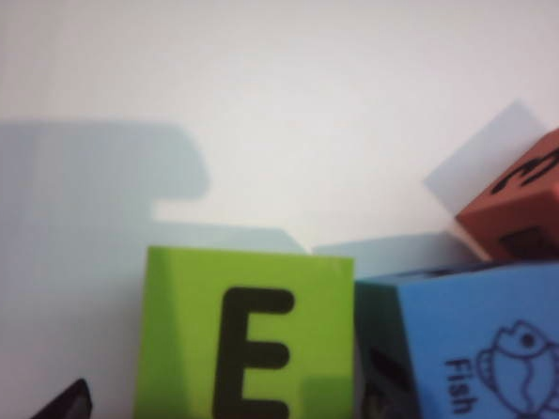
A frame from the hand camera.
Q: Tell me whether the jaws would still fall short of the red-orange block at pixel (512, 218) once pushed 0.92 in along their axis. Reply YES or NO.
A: YES
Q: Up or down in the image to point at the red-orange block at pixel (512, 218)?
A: up
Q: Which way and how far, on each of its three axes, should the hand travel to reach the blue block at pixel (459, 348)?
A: right: 2.1 in / up: 0.3 in / forward: 0.4 in
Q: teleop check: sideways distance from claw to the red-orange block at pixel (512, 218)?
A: right: 3.2 in
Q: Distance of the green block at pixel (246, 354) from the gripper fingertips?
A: around 0.4 in
